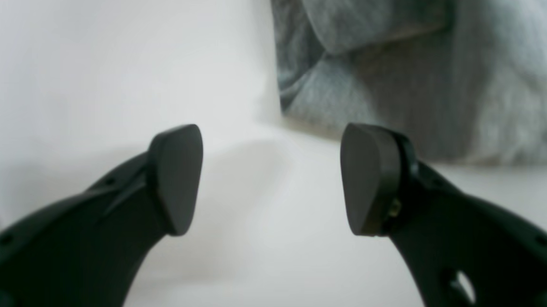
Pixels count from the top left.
### For my depth test, please say which of the surface at (22, 64) and the surface at (445, 91) is the farther object.
the surface at (22, 64)

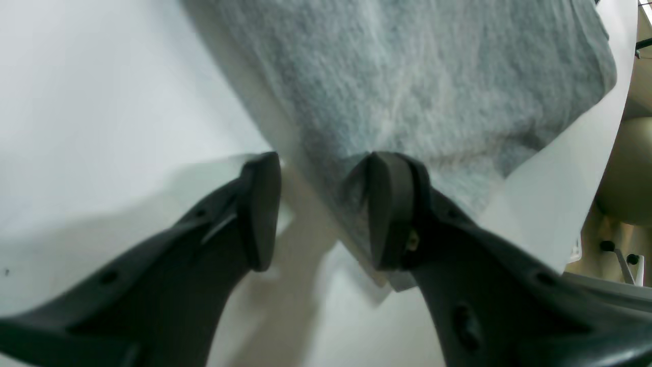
### For my depth test, please say which of the surface at (26, 247) and the surface at (558, 236) is the farther object.
the surface at (558, 236)

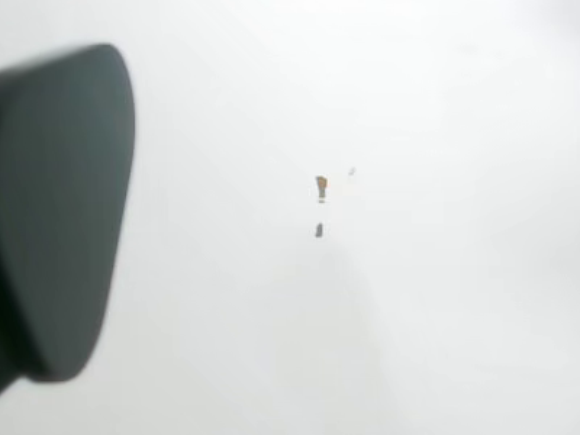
### For my depth test, please say which of the surface at (100, 147) and the surface at (450, 71) is the farther object.
the surface at (450, 71)

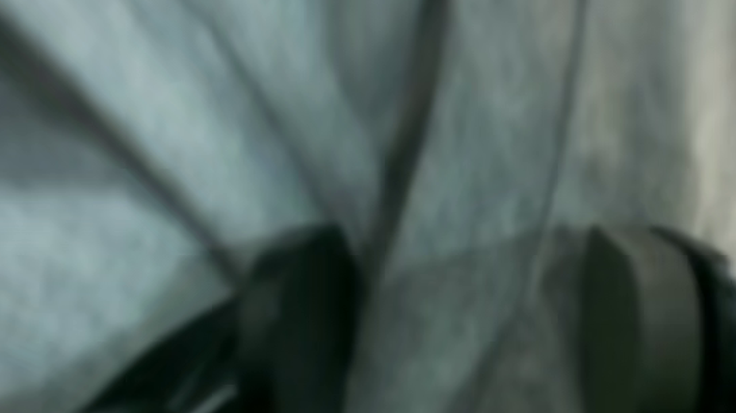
### For my depth test, please say which of the surface at (498, 246) and the surface at (253, 369) is the farther object.
the surface at (498, 246)

